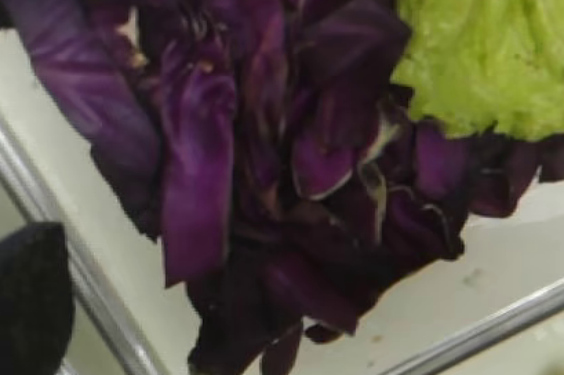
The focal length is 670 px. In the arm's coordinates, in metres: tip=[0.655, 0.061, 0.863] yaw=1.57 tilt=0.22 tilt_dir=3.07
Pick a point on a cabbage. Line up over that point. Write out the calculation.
Cabbage: pixel (255, 155)
Spot straight below the gripper: (323, 192)
Offset right in the picture: about -0.016 m
Offset up in the picture: about 0.011 m
Picture right, in the arm's axes = (cos(yaw), sin(yaw)) = (cos(1.57), sin(1.57)) = (0.001, 1.000)
Picture up, in the arm's axes = (-sin(yaw), cos(yaw)) = (-1.000, 0.001)
Move = offset right * picture right + offset up * picture up = -0.016 * (0.001, 1.000) + 0.011 * (-1.000, 0.001) = (-0.011, -0.016) m
New position = tip + move = (0.655, 0.061) + (-0.011, -0.016) = (0.644, 0.045) m
Distance to move = sqrt((-0.011)^2 + (-0.016)^2) = 0.019 m
Lined up to begin with (within 0.02 m)? 0.019 < 0.02, so yes
